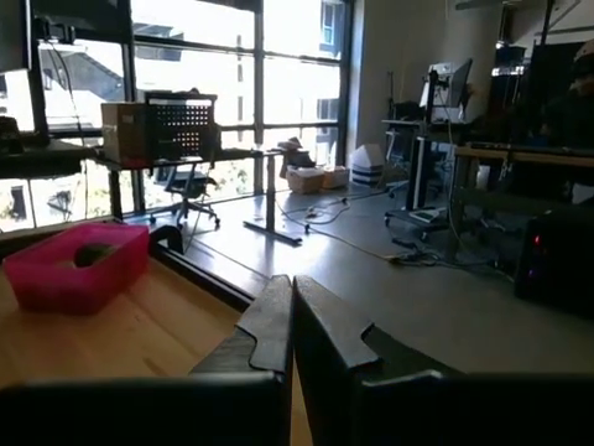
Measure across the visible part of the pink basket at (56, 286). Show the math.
Physical span ≈ 18.8 cm
Edge pixels: (18, 299), (148, 241)
Span in the image = √((148 − 18)² + (299 − 241)²) = 142 px
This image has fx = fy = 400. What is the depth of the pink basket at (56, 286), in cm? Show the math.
Depth = focal length × physical span / span in the image = 400 × 18.8 / 142 = 53.0 cm
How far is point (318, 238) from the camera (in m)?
3.610
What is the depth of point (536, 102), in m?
3.176
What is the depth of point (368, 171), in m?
5.638
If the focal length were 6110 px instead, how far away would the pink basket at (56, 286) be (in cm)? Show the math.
Depth = focal length × physical span / span in the image = 6110 × 18.8 / 142 = 808.9 cm
